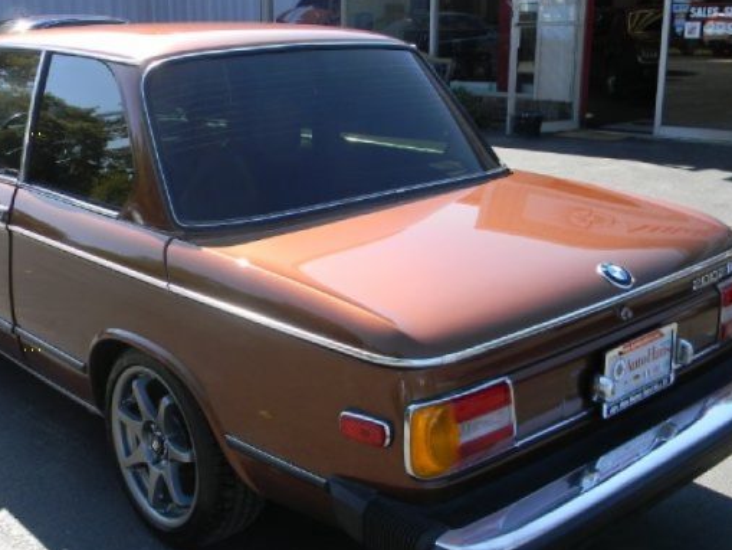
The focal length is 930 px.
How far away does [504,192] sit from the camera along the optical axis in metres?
3.51

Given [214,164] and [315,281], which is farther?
[214,164]

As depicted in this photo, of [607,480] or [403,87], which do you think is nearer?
[607,480]

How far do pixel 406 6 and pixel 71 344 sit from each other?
11.5 metres

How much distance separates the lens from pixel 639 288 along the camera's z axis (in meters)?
2.82

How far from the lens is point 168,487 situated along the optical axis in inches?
125

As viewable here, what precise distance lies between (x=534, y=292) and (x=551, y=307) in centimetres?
6

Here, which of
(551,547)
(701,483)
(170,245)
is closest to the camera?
(551,547)

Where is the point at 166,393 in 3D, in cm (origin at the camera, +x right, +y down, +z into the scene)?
(-68, 41, 315)

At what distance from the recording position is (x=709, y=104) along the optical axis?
1135cm

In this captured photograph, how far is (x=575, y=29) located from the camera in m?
12.0

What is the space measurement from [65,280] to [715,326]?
232 cm

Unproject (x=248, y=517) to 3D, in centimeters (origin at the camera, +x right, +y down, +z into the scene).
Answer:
(-39, 80, 306)

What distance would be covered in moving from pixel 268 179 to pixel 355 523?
1231 millimetres

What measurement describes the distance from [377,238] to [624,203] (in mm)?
1145

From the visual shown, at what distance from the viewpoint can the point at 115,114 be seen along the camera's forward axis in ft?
10.6

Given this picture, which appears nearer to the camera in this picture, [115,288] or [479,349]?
[479,349]

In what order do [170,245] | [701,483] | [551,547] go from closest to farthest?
[551,547] < [170,245] < [701,483]

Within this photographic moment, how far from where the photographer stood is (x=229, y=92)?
3.25 m

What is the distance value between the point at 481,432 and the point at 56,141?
2.07 metres

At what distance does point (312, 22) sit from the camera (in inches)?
585

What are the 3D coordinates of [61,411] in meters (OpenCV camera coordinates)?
(-1.43, 0.64, 4.29)

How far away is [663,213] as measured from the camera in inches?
136
